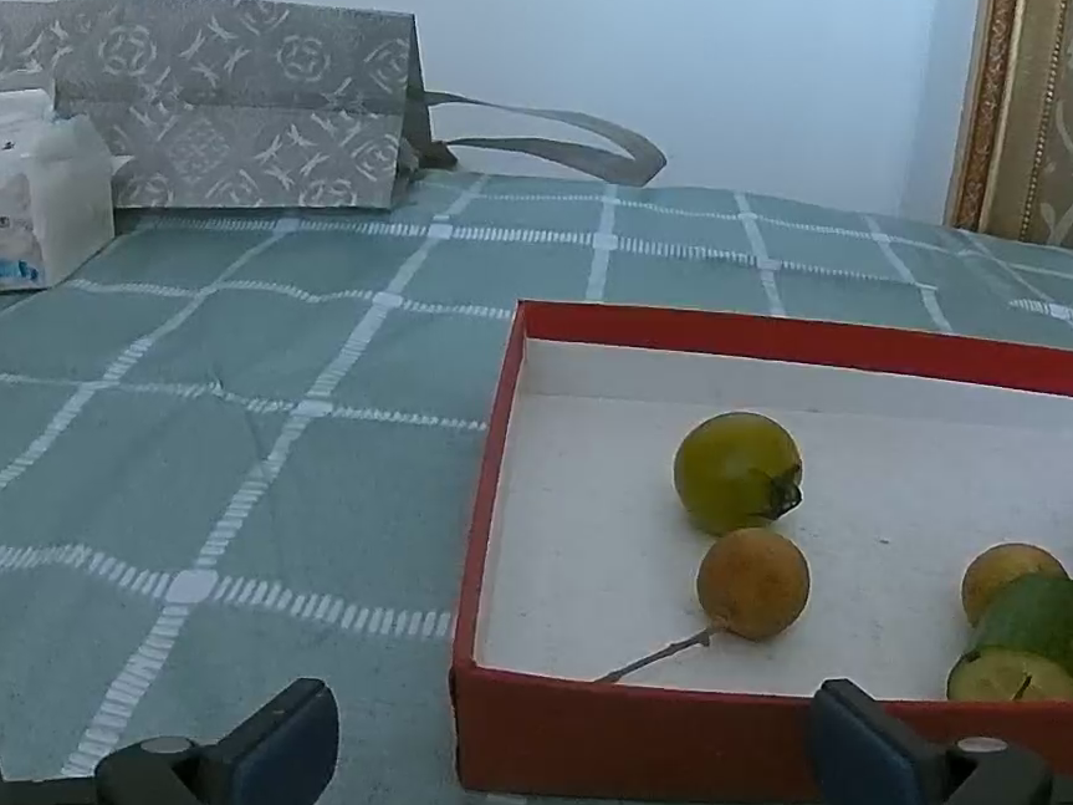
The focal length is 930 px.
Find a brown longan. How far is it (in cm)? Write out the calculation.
Pixel: (754, 584)
Endpoints: (696, 584), (810, 584)
Apparent size = 810 - 696 = 114 px
Actual size ≈ 2.7 cm
Distance = focal length * actual size / apparent size = 930 * 2.7 / 114 = 22.0 cm
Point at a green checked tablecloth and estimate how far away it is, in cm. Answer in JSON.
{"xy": [151, 490], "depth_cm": 26.0}
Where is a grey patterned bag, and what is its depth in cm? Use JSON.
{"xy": [213, 105], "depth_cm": 48.4}
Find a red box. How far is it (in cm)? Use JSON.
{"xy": [668, 743], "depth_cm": 16.8}
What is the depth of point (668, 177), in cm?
78.2
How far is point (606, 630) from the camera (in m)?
0.223
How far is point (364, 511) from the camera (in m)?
0.263
